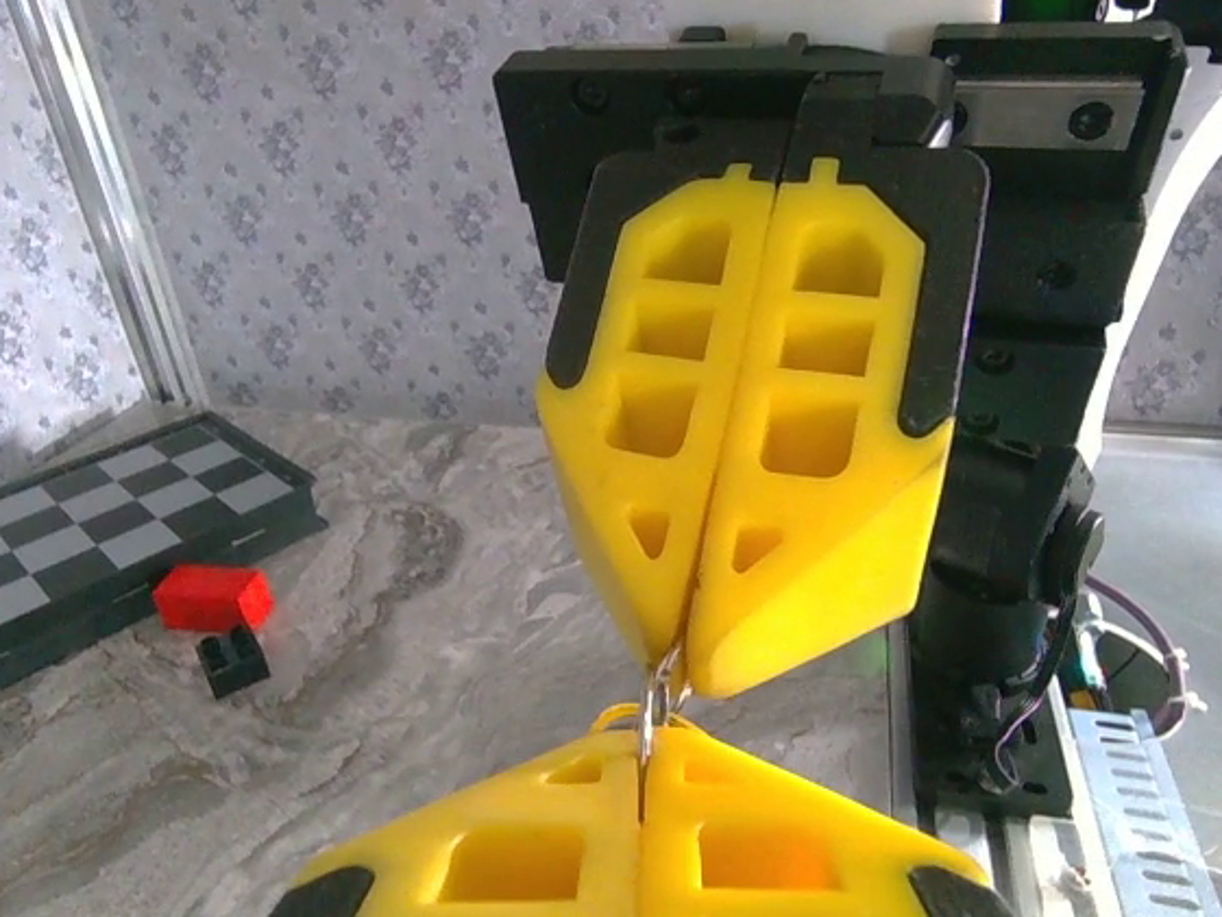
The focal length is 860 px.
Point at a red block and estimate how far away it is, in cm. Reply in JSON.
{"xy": [214, 600], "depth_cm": 51.9}
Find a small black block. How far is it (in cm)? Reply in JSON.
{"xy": [234, 661], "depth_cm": 48.3}
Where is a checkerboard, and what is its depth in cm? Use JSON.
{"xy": [16, 563], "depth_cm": 53.8}
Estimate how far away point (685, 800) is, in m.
0.07
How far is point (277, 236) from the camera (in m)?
0.82
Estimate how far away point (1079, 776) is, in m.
0.41
